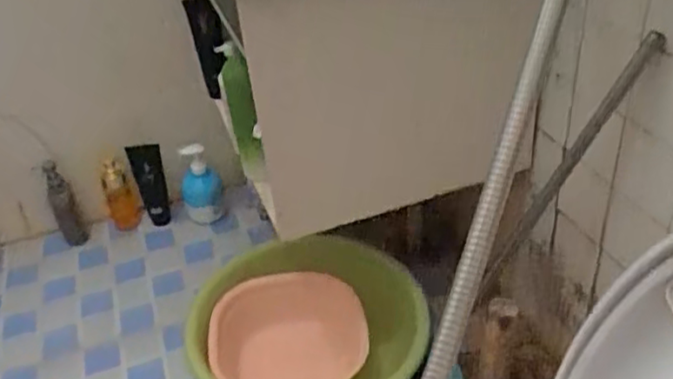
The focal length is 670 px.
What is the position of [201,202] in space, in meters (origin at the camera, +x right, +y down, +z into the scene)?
(-0.324, 0.032, 1.602)

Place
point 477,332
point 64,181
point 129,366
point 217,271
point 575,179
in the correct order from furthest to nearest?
point 64,181
point 217,271
point 129,366
point 477,332
point 575,179

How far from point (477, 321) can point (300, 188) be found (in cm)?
38.4

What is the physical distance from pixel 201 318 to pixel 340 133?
642 millimetres

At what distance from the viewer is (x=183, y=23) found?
1324 millimetres

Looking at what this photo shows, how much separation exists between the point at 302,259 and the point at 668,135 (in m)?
0.756

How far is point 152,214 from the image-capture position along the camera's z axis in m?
1.601

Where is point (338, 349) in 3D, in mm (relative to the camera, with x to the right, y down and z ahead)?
(4, 310, 1300)

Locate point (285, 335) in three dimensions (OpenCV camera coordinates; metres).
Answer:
(-0.102, 0.291, 1.339)

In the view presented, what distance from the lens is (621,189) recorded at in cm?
99.5

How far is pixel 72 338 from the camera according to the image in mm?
1361

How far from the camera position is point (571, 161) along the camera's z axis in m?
1.021

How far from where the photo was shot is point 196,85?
141.5 centimetres

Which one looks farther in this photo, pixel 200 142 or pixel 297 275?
pixel 200 142

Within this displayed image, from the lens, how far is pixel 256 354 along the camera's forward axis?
135.7 centimetres

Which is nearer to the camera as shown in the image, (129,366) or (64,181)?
(129,366)

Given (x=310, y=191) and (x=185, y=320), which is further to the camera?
(x=185, y=320)

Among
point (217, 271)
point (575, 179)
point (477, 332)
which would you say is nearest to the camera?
point (575, 179)

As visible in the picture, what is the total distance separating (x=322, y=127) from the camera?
1.004 m

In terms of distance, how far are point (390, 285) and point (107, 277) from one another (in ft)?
2.126

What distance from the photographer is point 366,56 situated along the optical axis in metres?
0.669

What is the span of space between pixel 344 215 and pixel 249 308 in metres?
0.344

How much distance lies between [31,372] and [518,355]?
93.2 cm
